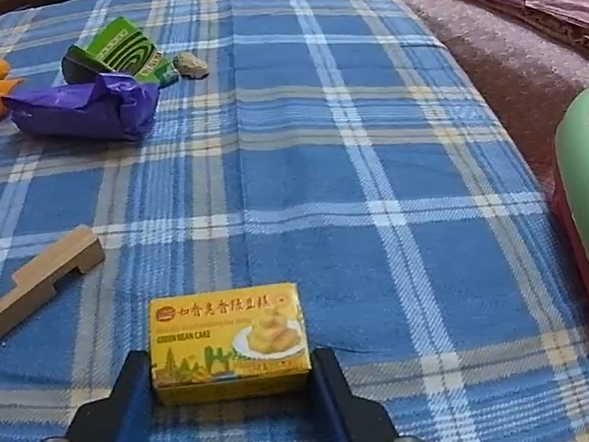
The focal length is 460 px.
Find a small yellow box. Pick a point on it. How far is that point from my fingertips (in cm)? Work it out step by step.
Where the fingertips would meet: pixel (231, 373), depth ≈ 12.9 cm
Small yellow box: pixel (236, 343), depth ≈ 11.7 cm
Ahead = object depth - fingertip depth = 11.7 - 12.9 = -1.2 cm
Right of the fingertips ≈ 0.1 cm
Down from the fingertips ≈ -1.2 cm
Distance = √(ahead² + right² + down²) = √((-1.2)² + 0.1² + (-1.2)²) = 1.7 cm
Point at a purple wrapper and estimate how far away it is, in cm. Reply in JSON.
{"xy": [115, 105], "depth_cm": 18.7}
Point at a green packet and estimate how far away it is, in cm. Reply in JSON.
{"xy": [119, 48], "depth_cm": 24.6}
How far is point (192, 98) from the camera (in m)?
0.224
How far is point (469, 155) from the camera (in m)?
0.187
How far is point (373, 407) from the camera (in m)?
0.091
